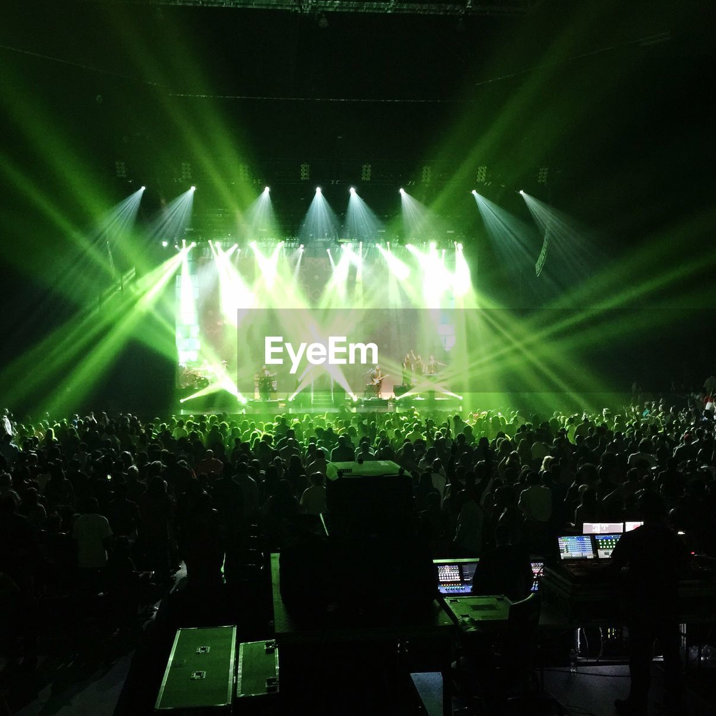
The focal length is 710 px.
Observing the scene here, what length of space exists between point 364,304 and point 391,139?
9.82m

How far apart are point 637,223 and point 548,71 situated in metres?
5.99

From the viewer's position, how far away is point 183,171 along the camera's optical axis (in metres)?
14.6

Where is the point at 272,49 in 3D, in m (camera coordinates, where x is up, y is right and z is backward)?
(5.00, -1.38, -11.47)

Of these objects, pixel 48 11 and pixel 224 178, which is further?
pixel 224 178

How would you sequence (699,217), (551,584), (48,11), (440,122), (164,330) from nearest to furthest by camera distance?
1. (551,584)
2. (48,11)
3. (440,122)
4. (699,217)
5. (164,330)

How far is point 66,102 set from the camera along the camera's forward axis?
1130 cm

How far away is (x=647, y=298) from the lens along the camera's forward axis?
62.3ft

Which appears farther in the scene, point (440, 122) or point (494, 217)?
point (494, 217)

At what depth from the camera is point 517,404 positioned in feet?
65.6

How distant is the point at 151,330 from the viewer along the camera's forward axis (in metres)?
19.0

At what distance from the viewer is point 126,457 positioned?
880 centimetres

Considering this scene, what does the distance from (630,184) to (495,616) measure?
12.7m

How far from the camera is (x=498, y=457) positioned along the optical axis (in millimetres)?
10066

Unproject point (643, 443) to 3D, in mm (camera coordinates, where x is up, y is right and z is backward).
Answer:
(-1121, 3720, -9337)

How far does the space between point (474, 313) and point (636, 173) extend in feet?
25.2

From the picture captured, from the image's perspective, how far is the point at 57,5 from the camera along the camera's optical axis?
9474 millimetres

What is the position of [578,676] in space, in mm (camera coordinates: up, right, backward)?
(-2324, 1612, -5236)

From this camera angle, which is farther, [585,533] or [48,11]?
[48,11]

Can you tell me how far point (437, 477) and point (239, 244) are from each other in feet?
50.2

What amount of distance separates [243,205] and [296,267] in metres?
6.23

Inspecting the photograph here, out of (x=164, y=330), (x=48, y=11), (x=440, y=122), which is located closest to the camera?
(x=48, y=11)

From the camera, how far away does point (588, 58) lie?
11.2 m
